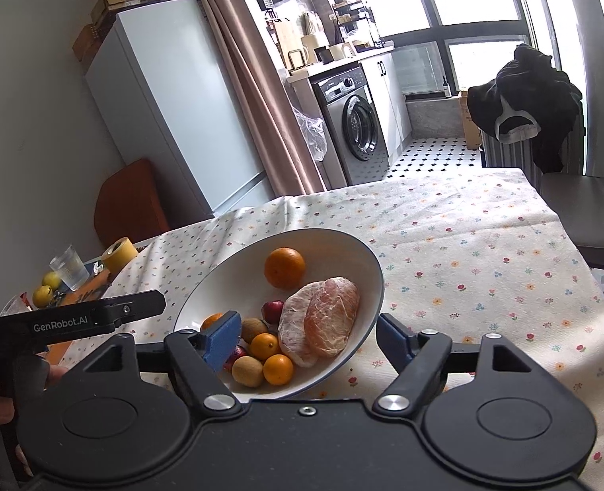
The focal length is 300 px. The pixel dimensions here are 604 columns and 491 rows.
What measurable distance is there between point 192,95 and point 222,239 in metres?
0.765

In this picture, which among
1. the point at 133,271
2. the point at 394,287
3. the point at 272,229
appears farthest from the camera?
the point at 133,271

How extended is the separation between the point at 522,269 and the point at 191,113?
1.073 metres

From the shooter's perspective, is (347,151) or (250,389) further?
(347,151)

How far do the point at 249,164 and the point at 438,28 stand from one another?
2.095 metres

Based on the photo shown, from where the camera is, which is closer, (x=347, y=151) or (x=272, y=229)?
(x=272, y=229)

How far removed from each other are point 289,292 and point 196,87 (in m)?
0.980

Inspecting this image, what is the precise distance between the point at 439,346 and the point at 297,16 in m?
2.754

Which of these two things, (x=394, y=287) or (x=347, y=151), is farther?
(x=347, y=151)

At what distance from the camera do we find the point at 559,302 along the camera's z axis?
0.568 ft

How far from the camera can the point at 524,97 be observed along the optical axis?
0.679 meters

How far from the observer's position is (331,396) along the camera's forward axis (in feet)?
0.665

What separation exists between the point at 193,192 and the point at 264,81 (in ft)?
1.813

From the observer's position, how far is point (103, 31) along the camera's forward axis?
0.762 m

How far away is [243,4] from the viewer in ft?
3.054

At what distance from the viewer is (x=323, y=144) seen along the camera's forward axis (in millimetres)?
1489

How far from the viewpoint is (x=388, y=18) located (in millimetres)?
2005

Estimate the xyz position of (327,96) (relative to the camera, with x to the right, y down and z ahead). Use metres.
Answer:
(0.137, -0.824, 1.497)

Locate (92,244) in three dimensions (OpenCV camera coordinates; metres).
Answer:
(-0.998, -0.004, 1.158)

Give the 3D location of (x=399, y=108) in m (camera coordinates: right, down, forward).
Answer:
(0.836, -1.179, 2.266)

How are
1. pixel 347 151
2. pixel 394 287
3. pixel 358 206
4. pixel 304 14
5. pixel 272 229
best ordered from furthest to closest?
pixel 304 14
pixel 347 151
pixel 272 229
pixel 358 206
pixel 394 287

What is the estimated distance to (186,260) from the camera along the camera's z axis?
0.471 meters

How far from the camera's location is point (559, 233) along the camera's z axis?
223mm
